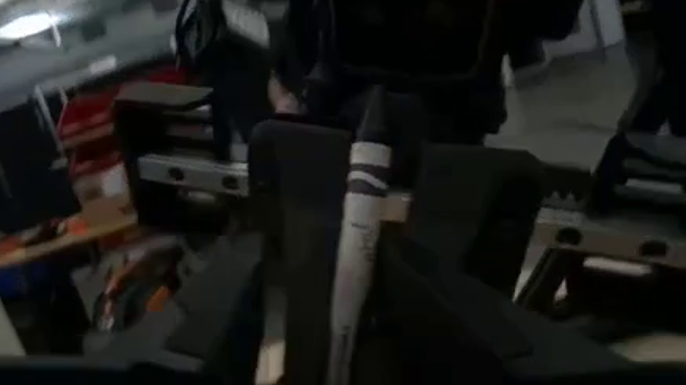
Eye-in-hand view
The camera sees the silvery-grey crayon at a depth of 4 inches.
